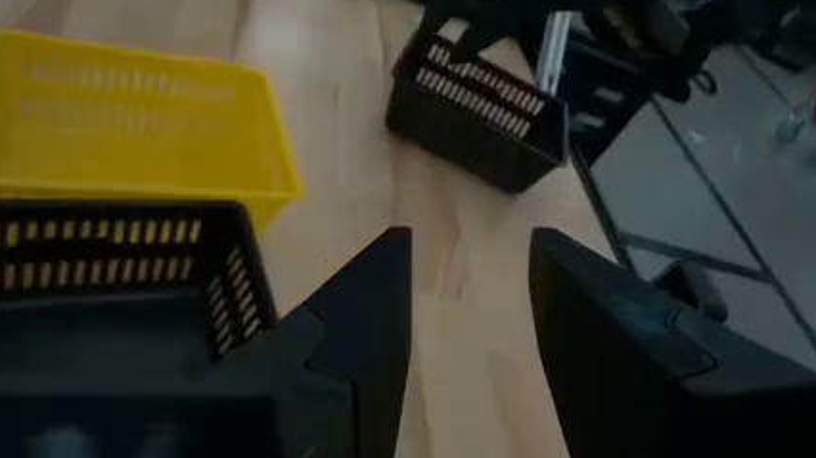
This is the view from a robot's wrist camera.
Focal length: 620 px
Along the tool axis, the yellow basket @ (x=102, y=121) sits beyond the tool tip by 0.258 metres.
The straight-line distance between the gripper tips and the black basket @ (x=468, y=110) is 0.383 metres.
In this image, the yellow basket @ (x=102, y=121) sits on the gripper's left.
